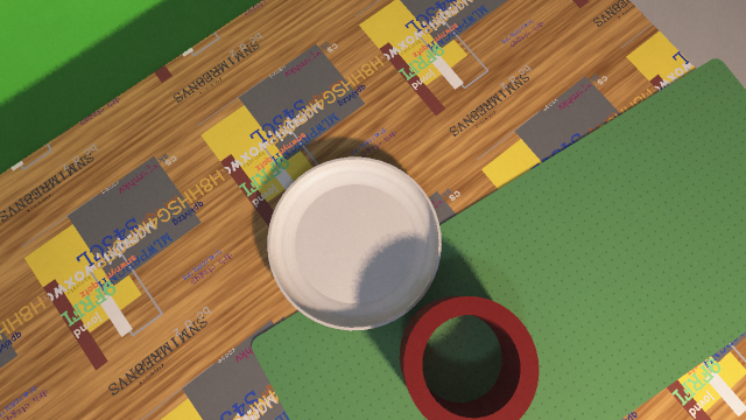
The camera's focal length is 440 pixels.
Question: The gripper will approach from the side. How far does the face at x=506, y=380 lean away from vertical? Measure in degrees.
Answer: 0

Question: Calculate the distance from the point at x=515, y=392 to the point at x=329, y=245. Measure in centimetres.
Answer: 19.4

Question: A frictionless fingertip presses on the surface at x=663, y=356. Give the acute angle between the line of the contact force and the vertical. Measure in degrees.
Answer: 0

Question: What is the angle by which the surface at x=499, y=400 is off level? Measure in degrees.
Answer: 90

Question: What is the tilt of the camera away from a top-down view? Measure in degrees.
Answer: 11

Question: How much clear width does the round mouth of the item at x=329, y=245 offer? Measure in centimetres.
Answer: 14.8

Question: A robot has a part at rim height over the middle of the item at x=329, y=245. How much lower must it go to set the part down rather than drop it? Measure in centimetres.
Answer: 1.5

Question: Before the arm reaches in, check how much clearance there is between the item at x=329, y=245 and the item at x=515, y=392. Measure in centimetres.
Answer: 0.7

